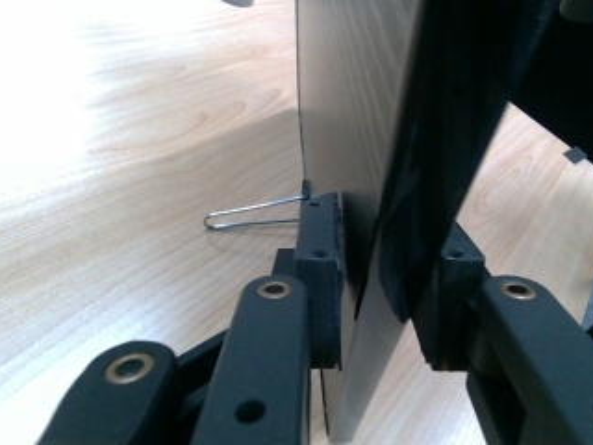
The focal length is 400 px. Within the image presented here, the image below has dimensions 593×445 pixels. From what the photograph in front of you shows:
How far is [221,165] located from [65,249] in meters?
0.122

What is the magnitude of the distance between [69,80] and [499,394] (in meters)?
0.363

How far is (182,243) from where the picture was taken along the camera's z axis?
0.878 ft

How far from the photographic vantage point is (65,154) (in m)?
0.284

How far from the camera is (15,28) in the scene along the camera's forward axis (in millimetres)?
345

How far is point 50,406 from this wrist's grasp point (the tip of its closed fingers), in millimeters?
179

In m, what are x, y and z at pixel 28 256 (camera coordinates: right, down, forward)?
(-0.148, 0.019, 0.235)

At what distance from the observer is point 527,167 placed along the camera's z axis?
1.498 feet

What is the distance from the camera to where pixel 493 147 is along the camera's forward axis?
0.461m

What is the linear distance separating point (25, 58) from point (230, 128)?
16.2 cm

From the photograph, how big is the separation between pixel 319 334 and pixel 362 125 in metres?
0.044

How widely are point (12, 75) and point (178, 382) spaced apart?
341 mm

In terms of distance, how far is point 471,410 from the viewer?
251mm

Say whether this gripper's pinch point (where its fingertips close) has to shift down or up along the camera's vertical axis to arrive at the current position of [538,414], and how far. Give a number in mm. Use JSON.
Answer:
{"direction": "down", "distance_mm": 24}

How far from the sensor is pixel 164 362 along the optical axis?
6.2 centimetres

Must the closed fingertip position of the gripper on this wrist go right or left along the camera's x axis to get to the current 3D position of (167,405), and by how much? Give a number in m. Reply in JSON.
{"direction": "left", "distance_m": 0.038}

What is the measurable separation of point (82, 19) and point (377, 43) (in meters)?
0.408

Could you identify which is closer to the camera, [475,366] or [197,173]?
[475,366]

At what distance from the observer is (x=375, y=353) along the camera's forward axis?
0.094 metres

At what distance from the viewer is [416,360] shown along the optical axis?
0.863ft

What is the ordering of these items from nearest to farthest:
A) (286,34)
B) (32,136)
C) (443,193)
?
(443,193), (32,136), (286,34)

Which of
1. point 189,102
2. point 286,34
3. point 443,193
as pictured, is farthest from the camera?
point 286,34

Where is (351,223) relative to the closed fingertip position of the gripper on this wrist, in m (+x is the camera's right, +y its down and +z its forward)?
(-0.006, -0.002, -0.017)

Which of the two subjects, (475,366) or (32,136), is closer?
(475,366)

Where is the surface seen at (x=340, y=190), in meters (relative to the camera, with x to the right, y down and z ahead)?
(0.013, -0.009, 0.117)

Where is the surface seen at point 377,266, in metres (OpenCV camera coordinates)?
(0.015, 0.008, 0.073)

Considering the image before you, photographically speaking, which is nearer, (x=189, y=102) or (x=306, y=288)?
(x=306, y=288)
